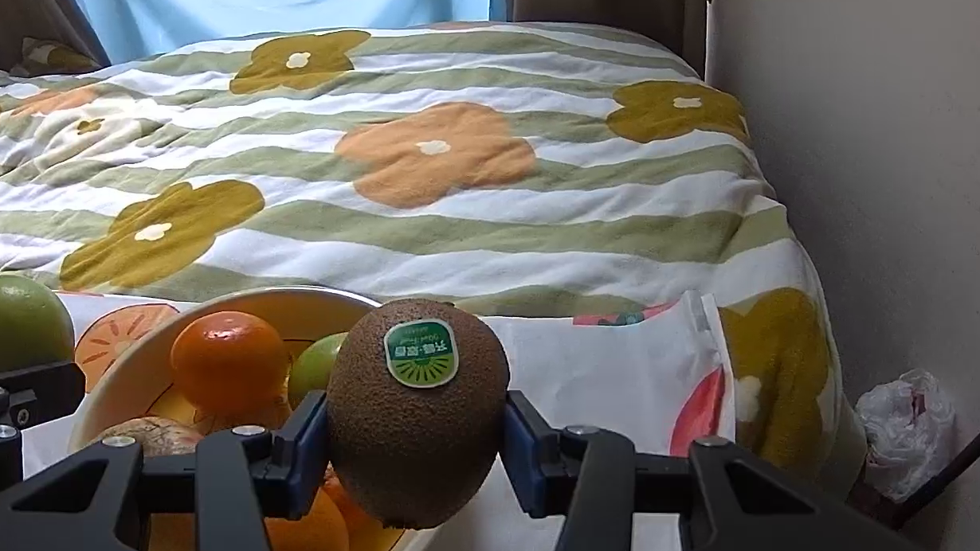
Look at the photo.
Were this image turned on its side clockwise, would the kiwi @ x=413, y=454 be shown above or below the small orange mandarin @ x=227, y=361?
(A) above
(B) below
B
Would denying that the small orange mandarin @ x=227, y=361 is to the left of the kiwi be a mistake?
(A) no
(B) yes
B
Would the bowl @ x=134, y=385 be right of centre in a horizontally flipped copy of this image?
(A) no
(B) yes
B
